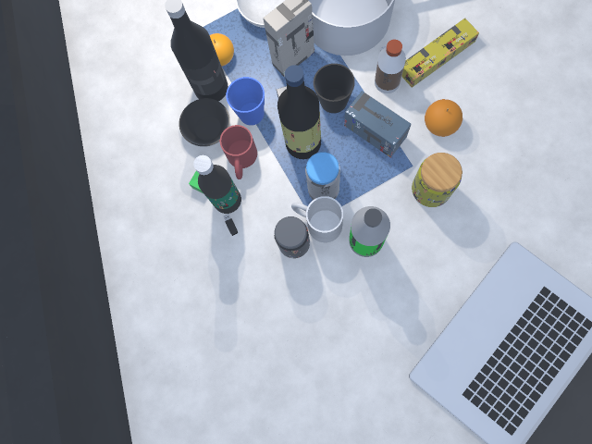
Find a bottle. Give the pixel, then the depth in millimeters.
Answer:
(217, 185), 1009 millimeters

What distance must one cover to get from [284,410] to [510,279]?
1.650 ft

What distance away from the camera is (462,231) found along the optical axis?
1124mm

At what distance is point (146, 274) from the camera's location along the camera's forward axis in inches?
45.05

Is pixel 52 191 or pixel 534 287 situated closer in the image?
pixel 52 191

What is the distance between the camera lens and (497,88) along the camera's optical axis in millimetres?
1189

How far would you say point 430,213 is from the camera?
3.729 feet

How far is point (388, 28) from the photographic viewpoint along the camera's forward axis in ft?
4.021

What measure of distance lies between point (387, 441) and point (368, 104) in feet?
2.136

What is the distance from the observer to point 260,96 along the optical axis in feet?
3.827

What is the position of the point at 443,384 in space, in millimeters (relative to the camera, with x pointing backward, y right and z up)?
(-1049, 277, -305)

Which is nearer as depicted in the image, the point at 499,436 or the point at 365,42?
the point at 499,436

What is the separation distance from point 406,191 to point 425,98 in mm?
211

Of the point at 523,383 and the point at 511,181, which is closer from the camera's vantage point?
the point at 523,383

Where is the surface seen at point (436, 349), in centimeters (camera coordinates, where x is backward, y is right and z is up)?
(-106.4, 26.7, -24.2)

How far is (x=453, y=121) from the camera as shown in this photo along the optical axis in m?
1.112

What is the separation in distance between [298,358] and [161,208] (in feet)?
1.378

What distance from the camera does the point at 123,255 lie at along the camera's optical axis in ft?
3.793
